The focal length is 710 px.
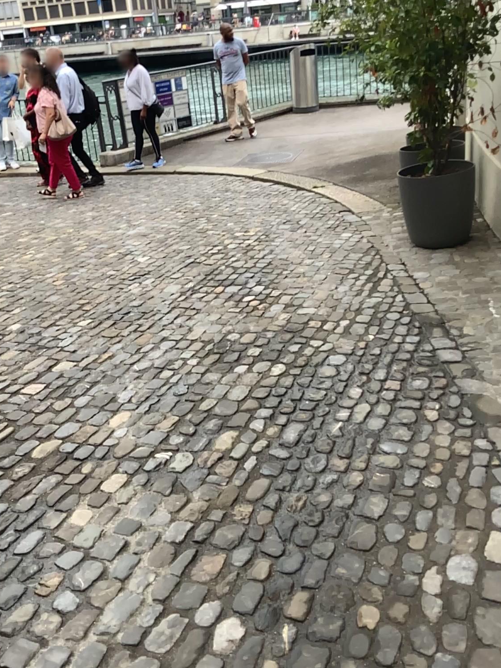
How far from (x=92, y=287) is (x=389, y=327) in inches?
84.5

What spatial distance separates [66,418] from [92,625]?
1.28 m

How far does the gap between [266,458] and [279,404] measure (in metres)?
0.42

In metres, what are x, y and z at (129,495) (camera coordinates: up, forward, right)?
(-0.59, 2.61, -0.44)

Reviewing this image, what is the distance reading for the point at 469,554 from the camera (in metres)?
2.19

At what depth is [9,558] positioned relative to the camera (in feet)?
7.66

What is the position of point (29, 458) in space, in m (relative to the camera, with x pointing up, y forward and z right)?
(-0.51, 2.89, -0.90)

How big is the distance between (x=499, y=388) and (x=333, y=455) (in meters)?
0.88

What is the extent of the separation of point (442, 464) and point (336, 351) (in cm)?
111

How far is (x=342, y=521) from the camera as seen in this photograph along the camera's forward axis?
2387 mm

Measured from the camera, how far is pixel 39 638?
2.01 meters

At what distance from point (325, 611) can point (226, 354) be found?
1825mm

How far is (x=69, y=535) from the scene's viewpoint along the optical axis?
95.2 inches

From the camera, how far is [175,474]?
2714 mm

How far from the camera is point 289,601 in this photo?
2.08 m

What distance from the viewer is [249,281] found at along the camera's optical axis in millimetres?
4716

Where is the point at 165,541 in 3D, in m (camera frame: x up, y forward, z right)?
(-0.68, 2.36, -0.28)

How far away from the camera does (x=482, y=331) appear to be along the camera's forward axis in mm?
3687
